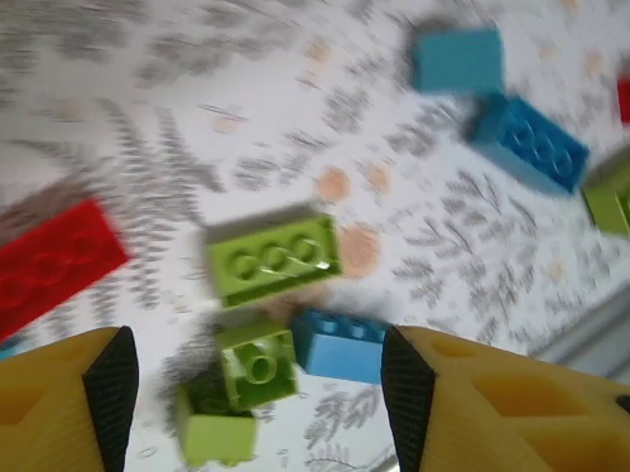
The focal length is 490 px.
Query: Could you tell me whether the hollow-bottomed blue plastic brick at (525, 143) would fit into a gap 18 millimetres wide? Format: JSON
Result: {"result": false}
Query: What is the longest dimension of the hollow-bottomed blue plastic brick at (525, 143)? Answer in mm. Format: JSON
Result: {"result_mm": 68}
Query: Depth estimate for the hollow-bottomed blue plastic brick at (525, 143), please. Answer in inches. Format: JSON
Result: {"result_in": 10.6}
